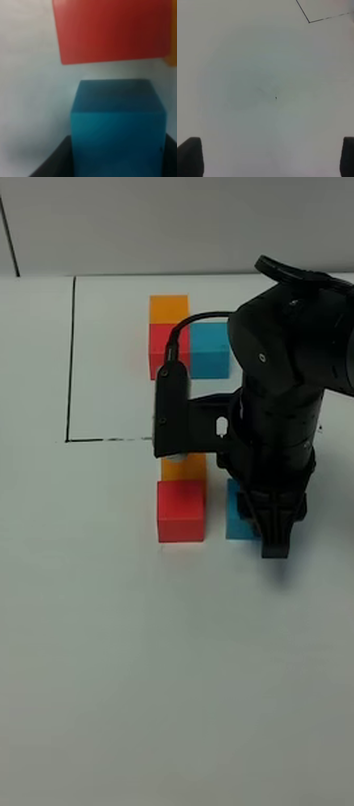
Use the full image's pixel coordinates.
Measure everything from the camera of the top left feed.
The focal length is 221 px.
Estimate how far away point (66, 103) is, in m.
0.126
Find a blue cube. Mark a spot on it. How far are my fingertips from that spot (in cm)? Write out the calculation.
Where the fingertips would meet: pixel (113, 146), depth ≈ 12.0 cm
Blue cube: pixel (118, 125), depth ≈ 9.2 cm
Ahead = object depth - fingertip depth = 9.2 - 12.0 = -2.8 cm
Right of the fingertips ≈ 0.1 cm
Down from the fingertips ≈ -1.6 cm
Total distance = sqrt(ahead^2 + right^2 + down^2) = sqrt((-2.8)^2 + 0.1^2 + (-1.6)^2) = 3.2 cm
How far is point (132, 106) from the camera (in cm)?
9.4
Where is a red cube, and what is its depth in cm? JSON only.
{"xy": [111, 31], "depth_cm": 8.7}
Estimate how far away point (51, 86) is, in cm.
12.1
